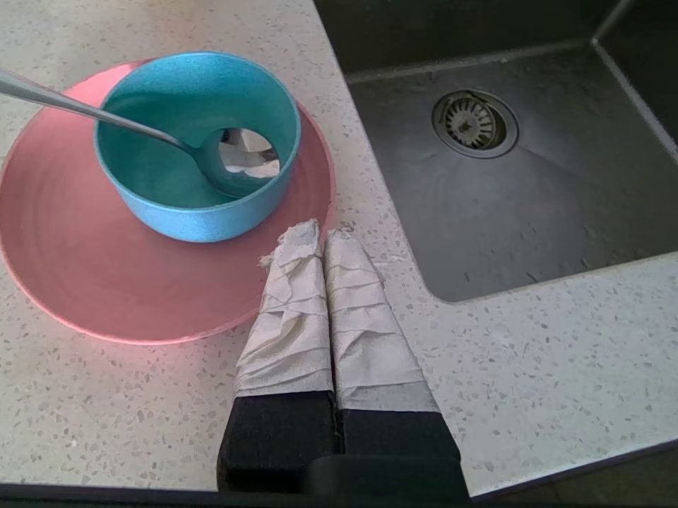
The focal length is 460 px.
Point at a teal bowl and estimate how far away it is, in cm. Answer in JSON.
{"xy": [193, 212], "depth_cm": 24.1}
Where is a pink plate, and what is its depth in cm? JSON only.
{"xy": [66, 268], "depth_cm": 26.4}
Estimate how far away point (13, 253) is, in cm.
25.2
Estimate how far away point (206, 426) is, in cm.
24.5
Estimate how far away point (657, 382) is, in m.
0.269
